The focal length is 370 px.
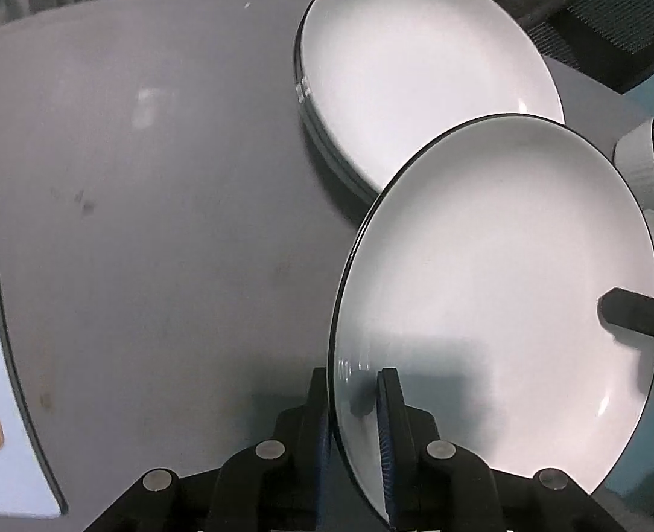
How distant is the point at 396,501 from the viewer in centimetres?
6.4

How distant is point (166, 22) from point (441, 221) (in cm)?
16.9

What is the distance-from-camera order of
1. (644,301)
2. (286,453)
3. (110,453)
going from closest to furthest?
(286,453) < (644,301) < (110,453)

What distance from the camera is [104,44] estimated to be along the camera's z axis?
14.1 centimetres

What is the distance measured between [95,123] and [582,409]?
25.7 centimetres

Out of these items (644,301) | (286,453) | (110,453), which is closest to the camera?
(286,453)

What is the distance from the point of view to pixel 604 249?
12.8 cm

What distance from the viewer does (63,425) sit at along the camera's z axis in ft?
0.43

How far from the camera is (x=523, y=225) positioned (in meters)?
0.13

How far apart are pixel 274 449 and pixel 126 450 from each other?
0.373ft

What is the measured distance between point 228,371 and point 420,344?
84 mm

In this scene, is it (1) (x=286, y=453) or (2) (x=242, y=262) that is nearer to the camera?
(1) (x=286, y=453)

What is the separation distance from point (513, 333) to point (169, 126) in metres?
0.17

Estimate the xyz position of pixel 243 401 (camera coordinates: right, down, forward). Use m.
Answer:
(-0.038, 0.060, 0.156)

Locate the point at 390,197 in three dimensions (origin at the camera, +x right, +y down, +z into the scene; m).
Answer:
(0.018, -0.020, 0.107)

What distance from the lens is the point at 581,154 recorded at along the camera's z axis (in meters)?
0.11

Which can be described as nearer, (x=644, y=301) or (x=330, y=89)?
(x=644, y=301)

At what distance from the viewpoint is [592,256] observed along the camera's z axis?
0.13m

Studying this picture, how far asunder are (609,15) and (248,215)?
0.44m

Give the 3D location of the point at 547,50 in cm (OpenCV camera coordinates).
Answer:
(26.9, -27.5, 34.7)

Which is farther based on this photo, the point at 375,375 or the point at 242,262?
the point at 242,262

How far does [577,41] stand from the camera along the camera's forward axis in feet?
1.00

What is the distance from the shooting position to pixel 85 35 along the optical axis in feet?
0.45
